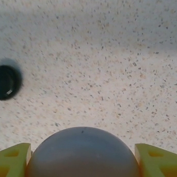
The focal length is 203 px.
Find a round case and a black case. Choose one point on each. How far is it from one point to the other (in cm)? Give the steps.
Round case: pixel (83, 171), depth ≈ 7.3 cm
Black case: pixel (4, 82), depth ≈ 26.9 cm
Gap across the image ≈ 10.7 cm
Depth gap = 26.9 - 7.3 = 19.6 cm
Distance = sqrt(gap across the image^2 + depth gap^2) = sqrt(10.7^2 + 19.6^2) = 22.3 cm
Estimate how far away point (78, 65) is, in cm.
26.0
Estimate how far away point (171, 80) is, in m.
0.23
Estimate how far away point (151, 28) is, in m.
0.24
